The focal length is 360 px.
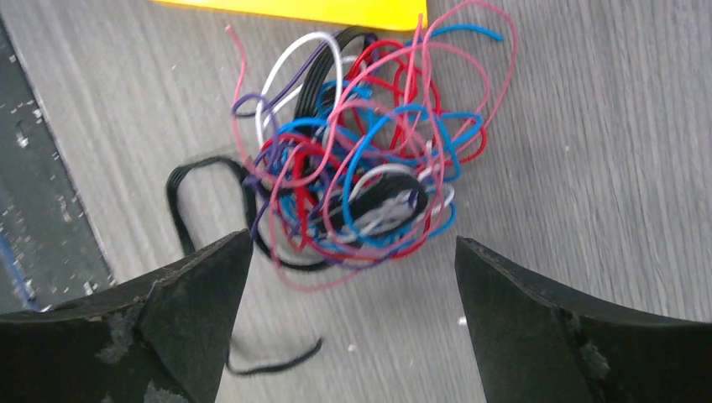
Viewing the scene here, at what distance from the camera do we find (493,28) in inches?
6.02

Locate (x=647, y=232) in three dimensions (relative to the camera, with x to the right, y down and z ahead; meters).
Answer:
(0.131, 0.013, 0.163)

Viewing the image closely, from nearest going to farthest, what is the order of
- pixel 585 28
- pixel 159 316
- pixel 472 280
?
1. pixel 159 316
2. pixel 472 280
3. pixel 585 28

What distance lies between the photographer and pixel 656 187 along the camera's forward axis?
0.158 m

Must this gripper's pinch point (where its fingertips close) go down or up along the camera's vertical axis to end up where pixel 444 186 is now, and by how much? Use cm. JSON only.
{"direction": "up", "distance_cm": 2.4}

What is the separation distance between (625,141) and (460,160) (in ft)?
0.229

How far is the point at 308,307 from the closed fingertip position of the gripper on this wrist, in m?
0.067

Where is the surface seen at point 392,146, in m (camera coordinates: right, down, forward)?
(0.015, -0.025, 0.162)

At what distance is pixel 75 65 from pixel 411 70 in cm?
17.1

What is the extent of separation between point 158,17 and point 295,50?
7.0cm

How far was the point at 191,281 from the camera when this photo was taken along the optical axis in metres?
0.098

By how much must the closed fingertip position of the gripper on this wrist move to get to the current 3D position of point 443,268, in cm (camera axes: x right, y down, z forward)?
(4.6, 1.6, 3.1)

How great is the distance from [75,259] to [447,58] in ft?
0.766

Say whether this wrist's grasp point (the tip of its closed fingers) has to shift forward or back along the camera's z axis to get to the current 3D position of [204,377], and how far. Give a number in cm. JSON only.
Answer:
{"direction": "back", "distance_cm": 4.2}

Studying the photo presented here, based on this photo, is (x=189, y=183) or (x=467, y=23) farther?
(x=189, y=183)

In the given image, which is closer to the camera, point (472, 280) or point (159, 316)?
point (159, 316)

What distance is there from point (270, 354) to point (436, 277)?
0.106 metres

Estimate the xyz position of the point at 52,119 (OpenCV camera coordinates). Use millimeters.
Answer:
(-165, -45, 194)

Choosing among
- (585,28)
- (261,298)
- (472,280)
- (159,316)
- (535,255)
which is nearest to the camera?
(159,316)

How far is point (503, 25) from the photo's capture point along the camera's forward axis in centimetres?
15.2

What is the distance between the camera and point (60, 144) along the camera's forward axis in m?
0.197

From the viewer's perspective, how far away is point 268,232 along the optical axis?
0.190m

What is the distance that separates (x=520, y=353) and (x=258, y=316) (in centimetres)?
15.1

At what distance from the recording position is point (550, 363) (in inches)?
3.00

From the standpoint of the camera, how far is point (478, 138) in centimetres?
16.4

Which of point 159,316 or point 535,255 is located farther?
point 535,255

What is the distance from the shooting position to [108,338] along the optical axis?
6.6 centimetres
